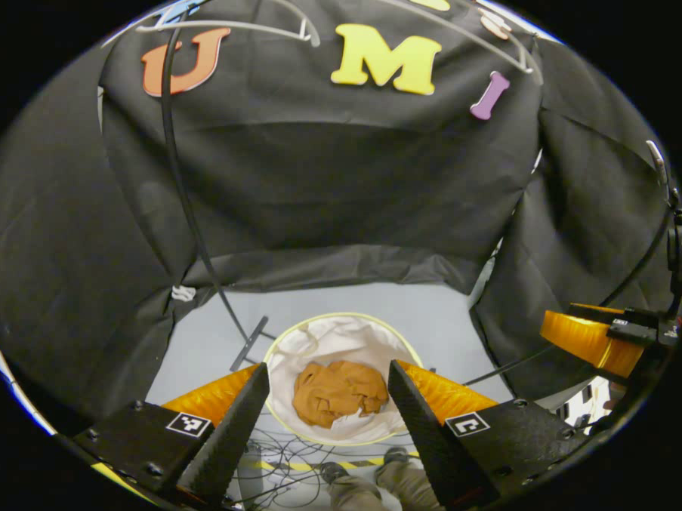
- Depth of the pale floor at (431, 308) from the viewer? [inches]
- 47.1 inches.
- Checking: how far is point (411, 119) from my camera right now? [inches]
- 24.0 inches.
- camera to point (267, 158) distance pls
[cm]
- 66.5 centimetres.
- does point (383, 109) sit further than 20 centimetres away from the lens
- Yes.
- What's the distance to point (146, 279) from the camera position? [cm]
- 85.4 centimetres.
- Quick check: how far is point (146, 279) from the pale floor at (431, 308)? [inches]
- 56.9 inches.
